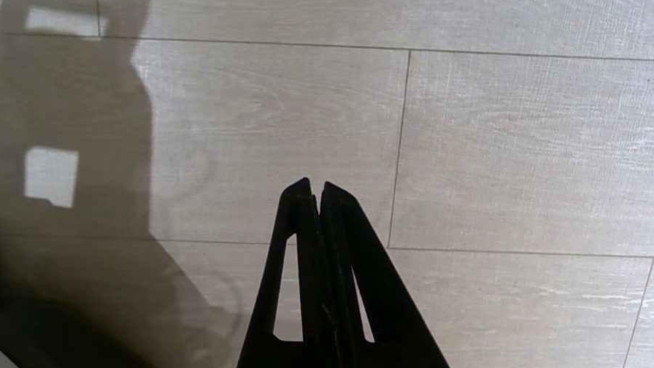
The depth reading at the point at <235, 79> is 43.9 cm.
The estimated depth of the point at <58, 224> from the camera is 45.3 cm.
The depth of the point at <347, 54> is 44.2 cm.
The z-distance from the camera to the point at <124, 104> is 43.5 cm.
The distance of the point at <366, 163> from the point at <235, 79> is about 14.7 cm.
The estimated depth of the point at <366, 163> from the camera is 46.5 cm.
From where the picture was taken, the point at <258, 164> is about 45.7 cm away.
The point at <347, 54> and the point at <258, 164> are 13.2 cm apart.
